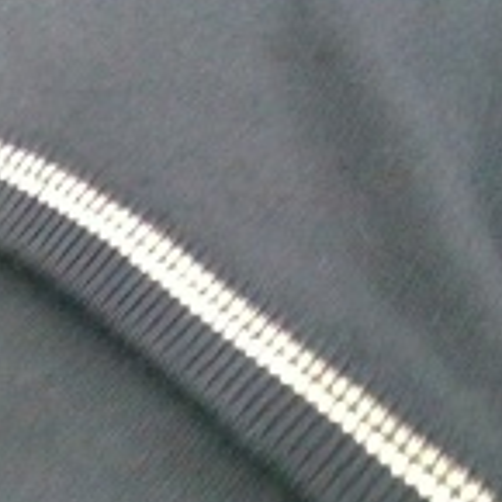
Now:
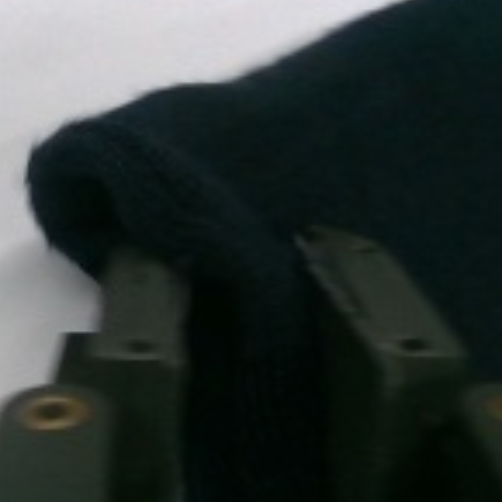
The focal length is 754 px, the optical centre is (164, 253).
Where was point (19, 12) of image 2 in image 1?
out of view
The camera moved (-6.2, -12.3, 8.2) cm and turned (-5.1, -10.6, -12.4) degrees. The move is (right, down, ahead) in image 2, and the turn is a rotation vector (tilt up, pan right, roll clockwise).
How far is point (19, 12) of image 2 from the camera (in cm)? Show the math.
In image 1: out of view, so can't triangulate
Estimated depth ≈ 14.2 cm
